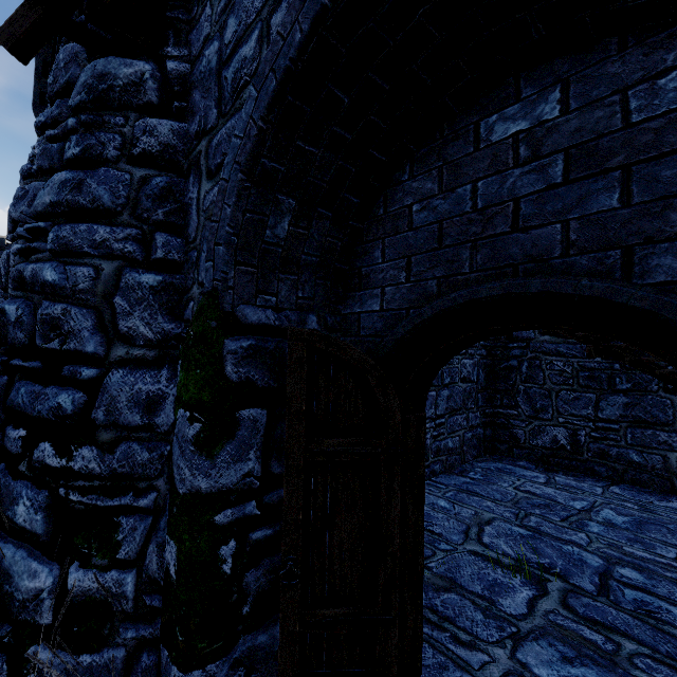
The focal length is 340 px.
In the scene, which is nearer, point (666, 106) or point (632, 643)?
point (666, 106)

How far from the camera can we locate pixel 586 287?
1550mm

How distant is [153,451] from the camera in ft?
8.51

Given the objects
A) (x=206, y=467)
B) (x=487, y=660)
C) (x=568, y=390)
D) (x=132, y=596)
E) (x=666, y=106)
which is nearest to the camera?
(x=666, y=106)

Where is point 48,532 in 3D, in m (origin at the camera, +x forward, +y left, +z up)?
(2.52, 2.16, -1.45)

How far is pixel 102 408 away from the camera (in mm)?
2619

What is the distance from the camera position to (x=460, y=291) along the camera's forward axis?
2023 mm

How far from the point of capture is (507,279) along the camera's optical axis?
1834 millimetres

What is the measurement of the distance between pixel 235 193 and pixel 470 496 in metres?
6.19

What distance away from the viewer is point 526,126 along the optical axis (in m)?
1.89

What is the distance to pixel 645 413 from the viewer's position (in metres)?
6.65

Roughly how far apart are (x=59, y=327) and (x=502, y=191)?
3.44 m

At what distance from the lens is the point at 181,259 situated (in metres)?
2.88

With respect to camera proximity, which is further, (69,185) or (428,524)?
(428,524)

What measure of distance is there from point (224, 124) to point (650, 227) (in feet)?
8.52

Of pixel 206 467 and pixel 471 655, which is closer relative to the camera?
pixel 206 467

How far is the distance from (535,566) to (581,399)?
15.3 ft

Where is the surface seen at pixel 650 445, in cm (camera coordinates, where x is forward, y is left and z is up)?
(658, -606, -209)

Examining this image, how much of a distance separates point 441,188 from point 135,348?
2626 millimetres

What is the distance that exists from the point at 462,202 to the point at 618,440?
24.5ft

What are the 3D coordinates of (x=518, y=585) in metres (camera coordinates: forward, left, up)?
(3.72, -1.98, -2.72)

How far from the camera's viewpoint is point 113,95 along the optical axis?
302 cm

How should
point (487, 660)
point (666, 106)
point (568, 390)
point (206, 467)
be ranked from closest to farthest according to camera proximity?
point (666, 106)
point (206, 467)
point (487, 660)
point (568, 390)
